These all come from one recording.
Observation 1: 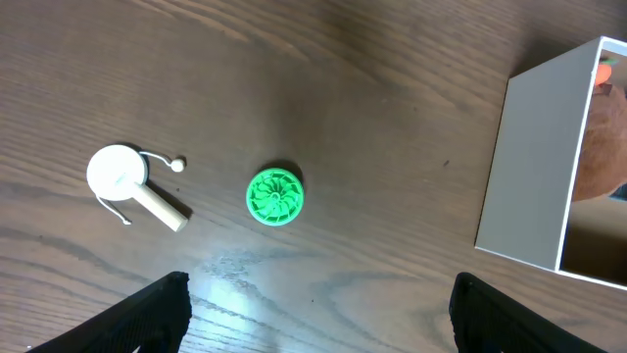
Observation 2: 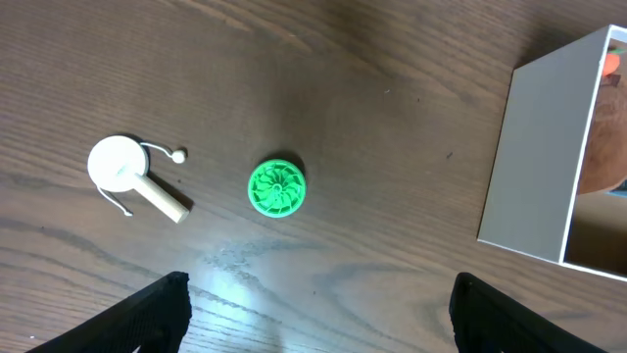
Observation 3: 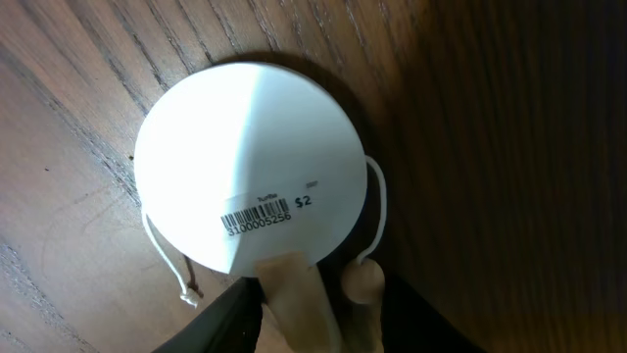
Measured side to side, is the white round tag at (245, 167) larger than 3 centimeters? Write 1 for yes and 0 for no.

1

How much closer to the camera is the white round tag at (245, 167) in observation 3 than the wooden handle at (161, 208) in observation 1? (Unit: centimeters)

21.6 centimeters

